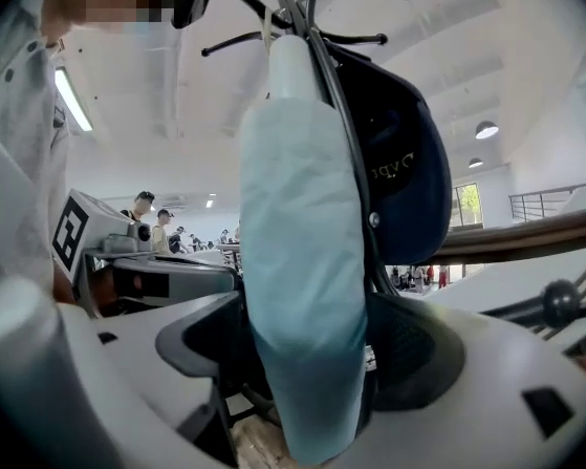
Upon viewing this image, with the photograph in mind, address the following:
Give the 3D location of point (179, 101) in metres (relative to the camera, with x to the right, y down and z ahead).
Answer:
(-2.036, -2.287, 1.899)

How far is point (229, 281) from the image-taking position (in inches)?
5.05

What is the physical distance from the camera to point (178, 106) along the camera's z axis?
78.80 inches

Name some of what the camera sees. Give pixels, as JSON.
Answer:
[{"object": "dark navy cap", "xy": [403, 176]}, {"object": "black coat stand", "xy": [343, 110]}, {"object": "folded light-blue umbrella", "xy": [303, 271]}]

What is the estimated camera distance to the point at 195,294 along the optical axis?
0.113m

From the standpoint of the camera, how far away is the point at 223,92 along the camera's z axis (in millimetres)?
2073

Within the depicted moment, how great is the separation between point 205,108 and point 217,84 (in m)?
0.609

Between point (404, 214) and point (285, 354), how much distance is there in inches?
4.41

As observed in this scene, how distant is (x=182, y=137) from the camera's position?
2.876m

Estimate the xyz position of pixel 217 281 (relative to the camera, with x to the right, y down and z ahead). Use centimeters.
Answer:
(-6.2, 4.0, 12.3)

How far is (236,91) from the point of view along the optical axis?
211.1 cm

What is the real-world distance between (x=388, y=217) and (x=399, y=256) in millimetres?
30

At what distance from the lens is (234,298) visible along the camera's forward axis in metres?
0.079

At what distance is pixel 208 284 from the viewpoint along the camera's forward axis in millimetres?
119
